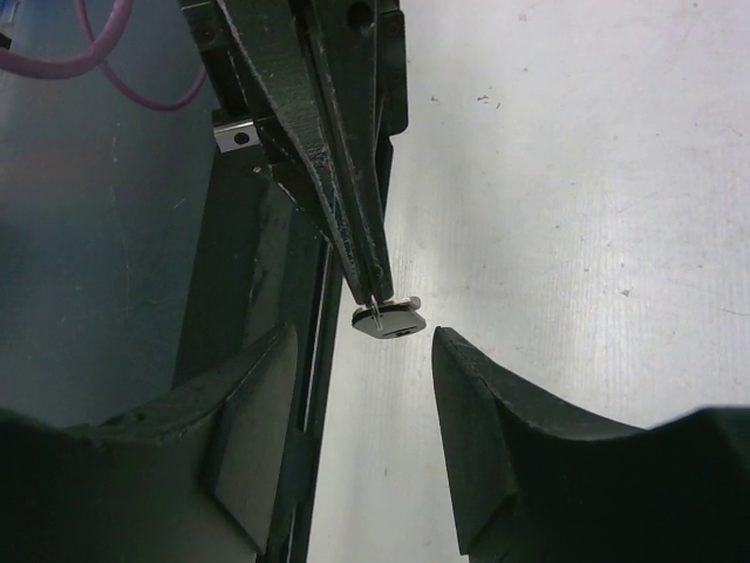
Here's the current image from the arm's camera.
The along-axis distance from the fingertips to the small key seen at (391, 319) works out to 7 millimetres.
